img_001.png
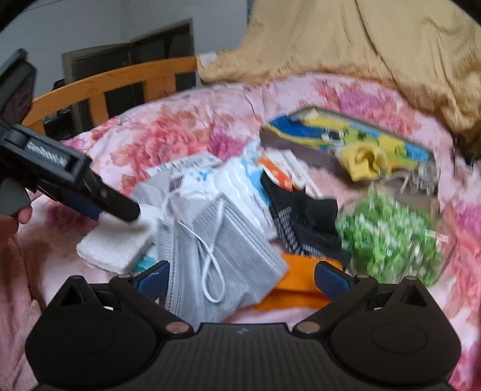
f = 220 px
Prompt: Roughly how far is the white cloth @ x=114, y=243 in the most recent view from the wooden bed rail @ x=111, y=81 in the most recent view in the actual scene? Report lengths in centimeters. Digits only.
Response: 53.4

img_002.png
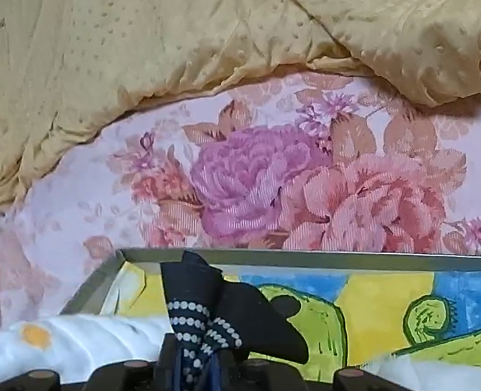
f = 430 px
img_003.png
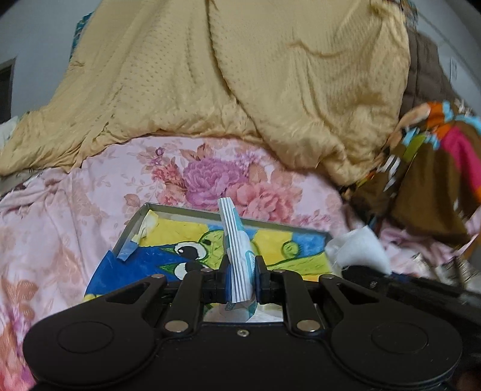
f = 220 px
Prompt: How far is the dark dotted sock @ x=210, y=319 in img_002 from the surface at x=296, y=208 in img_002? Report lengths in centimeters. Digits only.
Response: 25.5

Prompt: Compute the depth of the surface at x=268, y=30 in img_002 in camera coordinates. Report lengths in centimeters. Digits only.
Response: 45.2

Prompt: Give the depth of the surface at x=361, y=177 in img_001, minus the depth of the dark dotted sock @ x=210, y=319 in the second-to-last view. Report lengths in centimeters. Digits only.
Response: 15.8

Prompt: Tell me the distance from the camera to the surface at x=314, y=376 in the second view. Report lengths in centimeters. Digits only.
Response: 26.0

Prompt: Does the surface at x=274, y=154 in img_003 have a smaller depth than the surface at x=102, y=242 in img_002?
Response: No

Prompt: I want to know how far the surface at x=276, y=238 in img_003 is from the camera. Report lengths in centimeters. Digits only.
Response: 40.3

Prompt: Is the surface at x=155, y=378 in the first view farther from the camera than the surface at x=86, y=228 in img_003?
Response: No

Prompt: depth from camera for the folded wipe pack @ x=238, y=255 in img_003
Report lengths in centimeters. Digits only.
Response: 13.6

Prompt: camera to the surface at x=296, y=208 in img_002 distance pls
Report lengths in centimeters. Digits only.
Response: 37.5

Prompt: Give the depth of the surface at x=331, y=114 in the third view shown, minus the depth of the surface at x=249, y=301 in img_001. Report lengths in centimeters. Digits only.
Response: 45.7

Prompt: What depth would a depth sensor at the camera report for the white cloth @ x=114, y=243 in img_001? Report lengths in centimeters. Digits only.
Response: 17.1

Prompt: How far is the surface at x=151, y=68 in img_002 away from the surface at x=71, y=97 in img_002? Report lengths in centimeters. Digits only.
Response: 13.3

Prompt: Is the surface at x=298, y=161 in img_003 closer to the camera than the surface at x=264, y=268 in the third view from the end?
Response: No

